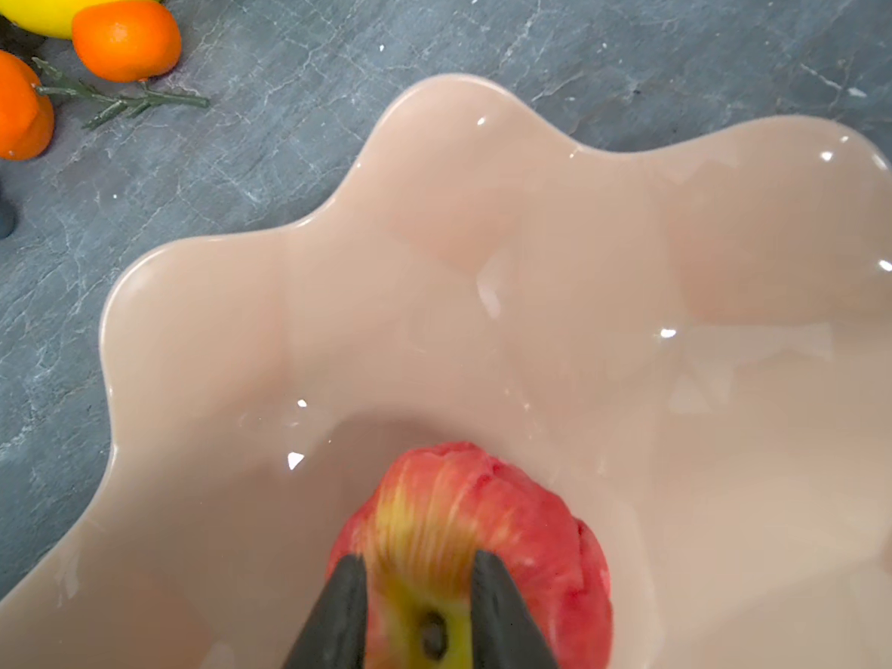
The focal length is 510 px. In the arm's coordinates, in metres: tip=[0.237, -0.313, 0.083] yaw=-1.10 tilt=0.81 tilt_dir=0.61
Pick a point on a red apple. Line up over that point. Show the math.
Red apple: pixel (524, 514)
Where the gripper would land: (420, 573)
Error right in the image: about 0.021 m
Error up in the image: about 0.010 m
Image right, in the arm's axes = (cos(yaw), sin(yaw)) = (cos(-1.10), sin(-1.10)) = (0.454, -0.891)
Image up, in the arm's axes = (-sin(yaw), cos(yaw)) = (0.891, 0.454)
Move = error right * image right + error up * image up = 0.021 * (0.454, -0.891) + 0.010 * (0.891, 0.454) = (0.018, -0.014) m
Goal = tip + move = (0.237, -0.313) + (0.018, -0.014) = (0.255, -0.327) m
Length of the move = sqrt(0.018^2 + (-0.014)^2) = 0.023 m
Lined up already (within 0.02 m)? 0.023 >= 0.02, so no
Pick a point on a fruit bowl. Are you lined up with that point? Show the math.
Fruit bowl: pixel (721, 295)
Where the gripper would land: (420, 573)
Error right in the image: about 0.080 m
Error up in the image: about 0.060 m
Image right, in the arm's axes = (cos(yaw), sin(yaw)) = (cos(-1.10), sin(-1.10)) = (0.454, -0.891)
Image up, in the arm's axes = (-sin(yaw), cos(yaw)) = (0.891, 0.454)
Move = error right * image right + error up * image up = 0.080 * (0.454, -0.891) + 0.060 * (0.891, 0.454) = (0.090, -0.044) m
Goal = tip + move = (0.237, -0.313) + (0.090, -0.044) = (0.327, -0.357) m
Length of the move = sqrt(0.090^2 + (-0.044)^2) = 0.100 m
Lined up (within 0.02 m)? 0.100 >= 0.02, so no
